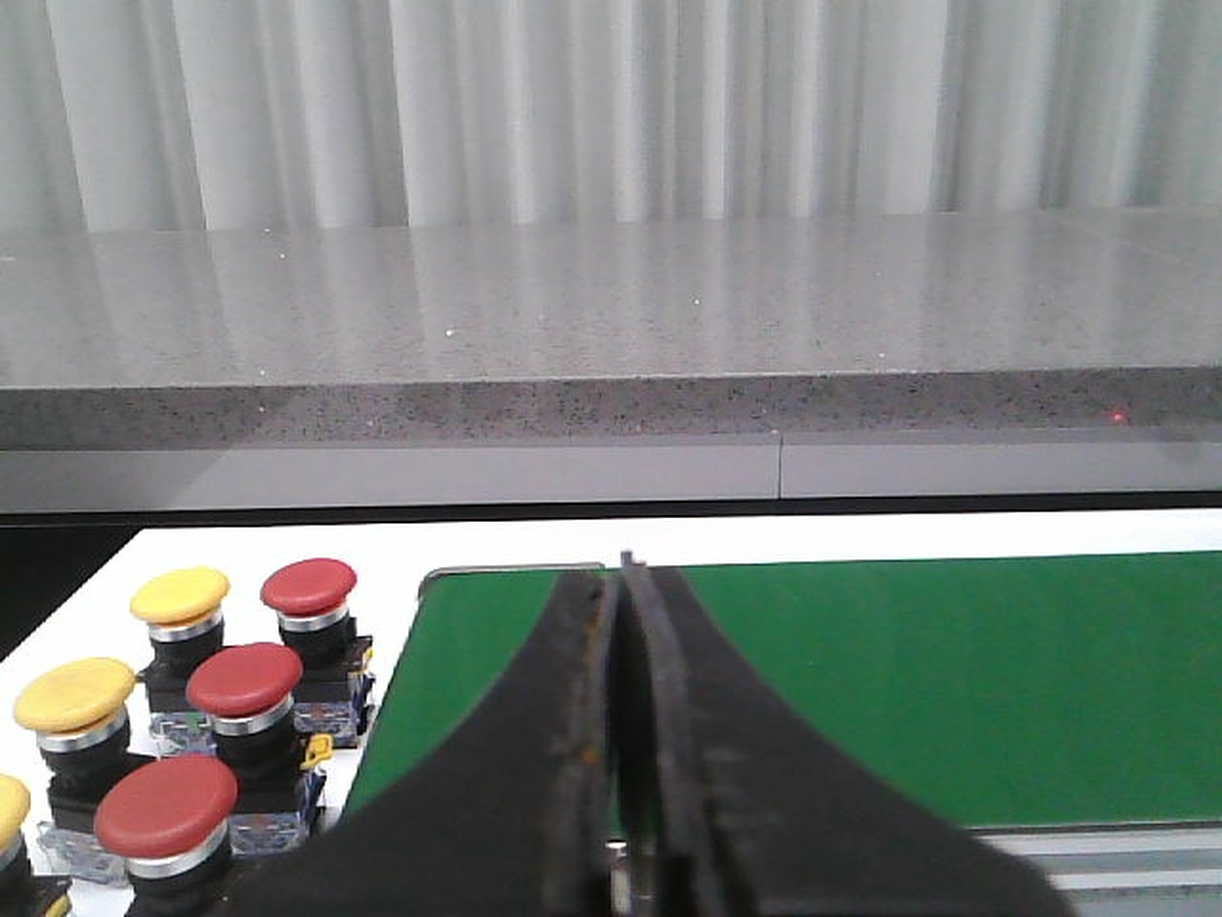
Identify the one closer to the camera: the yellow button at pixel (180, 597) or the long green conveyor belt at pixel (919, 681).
the long green conveyor belt
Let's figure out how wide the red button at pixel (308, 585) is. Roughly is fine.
4 cm
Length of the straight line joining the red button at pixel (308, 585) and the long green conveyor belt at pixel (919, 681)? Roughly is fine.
24 cm
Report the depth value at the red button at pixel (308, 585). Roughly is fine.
39 cm
